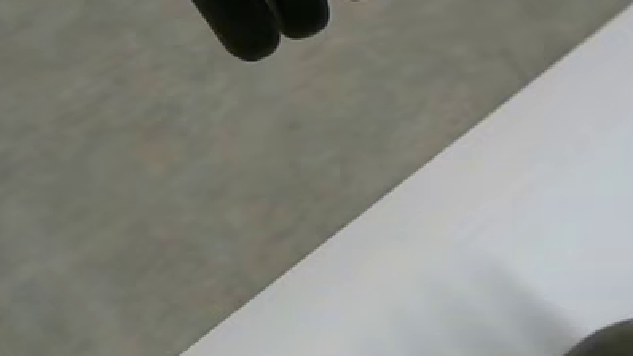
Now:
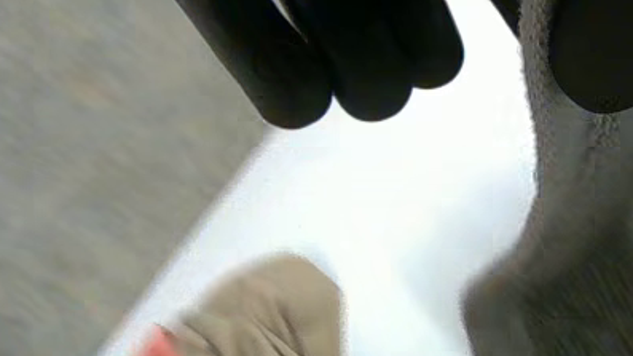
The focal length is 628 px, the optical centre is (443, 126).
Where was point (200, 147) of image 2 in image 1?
[243, 241]
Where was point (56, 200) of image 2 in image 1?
[76, 259]
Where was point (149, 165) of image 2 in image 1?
[184, 246]
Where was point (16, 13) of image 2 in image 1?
[105, 57]
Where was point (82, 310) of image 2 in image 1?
out of view
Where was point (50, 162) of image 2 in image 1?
[84, 216]
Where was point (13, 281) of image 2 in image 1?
[1, 338]
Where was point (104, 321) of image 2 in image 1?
out of view
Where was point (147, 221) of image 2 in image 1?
[163, 307]
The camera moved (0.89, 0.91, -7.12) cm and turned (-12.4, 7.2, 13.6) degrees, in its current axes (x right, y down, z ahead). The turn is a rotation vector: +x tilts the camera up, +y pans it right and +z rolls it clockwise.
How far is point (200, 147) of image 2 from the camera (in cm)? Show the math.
Same point in image 1: (243, 241)
Lens distortion: small
With the camera's turn undone = (243, 241) rotated by (12.4, -7.2, -13.6) degrees = (177, 161)
Shift in x = 177 - 200 = -23 px
Pixels from centre = 177 - 443 = -266 px
Depth = (focal length * move right - pixels from centre * move ahead) / shift = (628 * 0.89 - (-266) * (-7.12)) / (-23) = (558.92 - 1893.92) / (-23) = -1335 / (-23) = 58.0 cm
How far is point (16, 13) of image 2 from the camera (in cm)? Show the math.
Same point in image 1: (105, 57)
Lens distortion: small
With the camera's turn undone = (105, 57) rotated by (12.4, -7.2, -13.6) degrees = (-44, 7)
Shift in x = -44 - 16 = -60 px
Pixels from centre = -44 - 443 = -487 px
Depth = (focal length * move right - pixels from centre * move ahead) / shift = (628 * 0.89 - (-487) * (-7.12)) / (-60) = (558.92 - 3467.44) / (-60) = -2908.52 / (-60) = 48.5 cm
